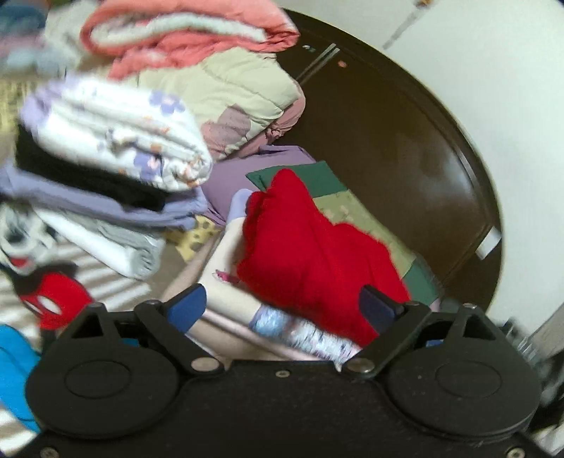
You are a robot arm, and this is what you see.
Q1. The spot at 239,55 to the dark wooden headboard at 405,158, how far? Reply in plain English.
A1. Approximately 0.527 m.

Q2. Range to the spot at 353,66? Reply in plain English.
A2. 0.711 m from the camera.

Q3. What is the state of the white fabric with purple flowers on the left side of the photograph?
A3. Folded and stacked

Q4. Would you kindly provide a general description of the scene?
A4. The photograph shows many folded textiles in assorted colours piled on a surface, together with a crumpled red fabric item near the centre. A dark brown panel with a curved edge stands behind them against a pale background. A cartoon mouse is printed on the striped fabric at the left, and the black gripper occupies the lower edge.

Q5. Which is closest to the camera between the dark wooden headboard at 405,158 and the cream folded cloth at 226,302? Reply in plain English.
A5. The cream folded cloth is in front.

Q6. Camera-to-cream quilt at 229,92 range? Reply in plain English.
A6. Somewhere near 0.544 m.

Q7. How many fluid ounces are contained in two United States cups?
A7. Two United States cups contain 16 fluid ounces.

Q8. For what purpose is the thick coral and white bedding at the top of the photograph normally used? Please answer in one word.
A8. Warmth

